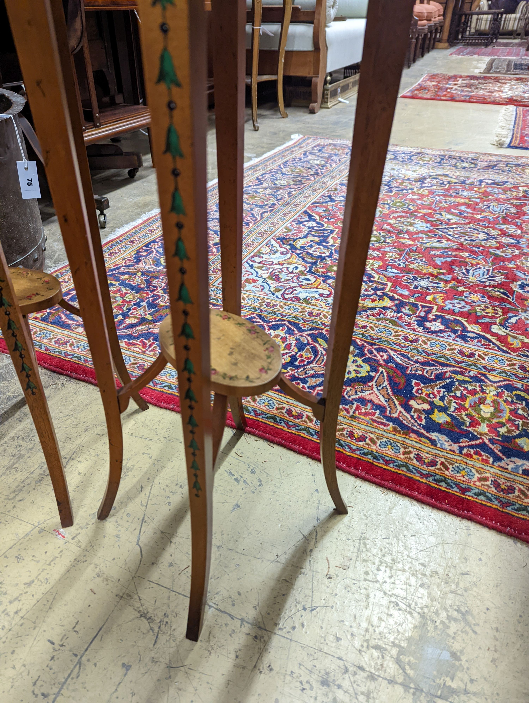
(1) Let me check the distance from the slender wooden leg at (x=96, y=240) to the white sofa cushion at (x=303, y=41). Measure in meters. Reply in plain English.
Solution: A straight line from the slender wooden leg at (x=96, y=240) to the white sofa cushion at (x=303, y=41) would be 2.33 m long.
